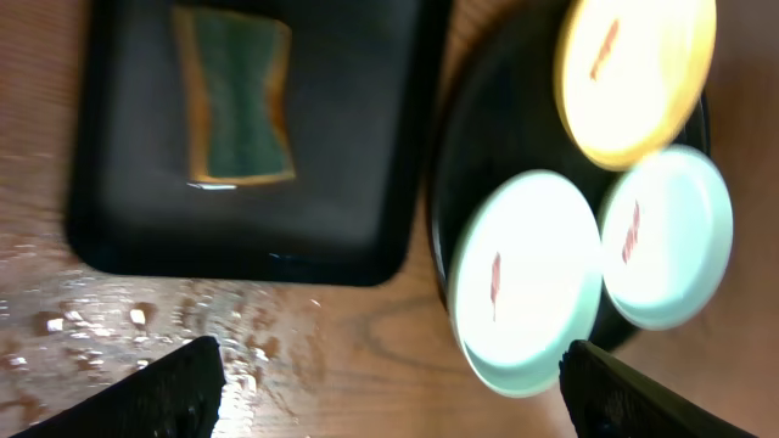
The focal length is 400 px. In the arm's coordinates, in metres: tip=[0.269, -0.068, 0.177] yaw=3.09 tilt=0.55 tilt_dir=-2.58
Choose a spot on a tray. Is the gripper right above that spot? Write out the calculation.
Tray: at (309, 230)
Where the gripper would land: (262, 231)
Gap right in the image ≈ 0.031 m
Gap up in the image ≈ -0.001 m
Image right, in the arm's axes = (cos(yaw), sin(yaw)) = (cos(3.09), sin(3.09)) = (-0.999, 0.052)
Image up, in the arm's axes = (-sin(yaw), cos(yaw)) = (-0.052, -0.999)
Move = gap right · image right + gap up · image up = 0.031 · (-0.999, 0.052) + (-0.001) · (-0.052, -0.999) = (-0.031, 0.003) m
Target = tip + move = (0.269, -0.068) + (-0.031, 0.003) = (0.238, -0.065) m
Distance to move = √((-0.031)² + 0.003²) = 0.031 m
Lined up (within 0.02 m)? 0.031 ≥ 0.02, so no
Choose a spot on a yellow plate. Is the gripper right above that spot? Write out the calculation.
Yellow plate: at (637, 43)
Where the gripper would land: (262, 231)
Gap right in the image ≈ 0.326 m
Gap up in the image ≈ 0.155 m
Image right, in the arm's axes = (cos(yaw), sin(yaw)) = (cos(3.09), sin(3.09)) = (-0.999, 0.052)
Image up, in the arm's axes = (-sin(yaw), cos(yaw)) = (-0.052, -0.999)
Move = gap right · image right + gap up · image up = 0.326 · (-0.999, 0.052) + 0.155 · (-0.052, -0.999) = (-0.334, -0.138) m
Target = tip + move = (0.269, -0.068) + (-0.334, -0.138) = (-0.065, -0.206) m
Distance to move = √((-0.334)² + (-0.138)²) = 0.361 m
Lined up (within 0.02 m)? 0.361 ≥ 0.02, so no
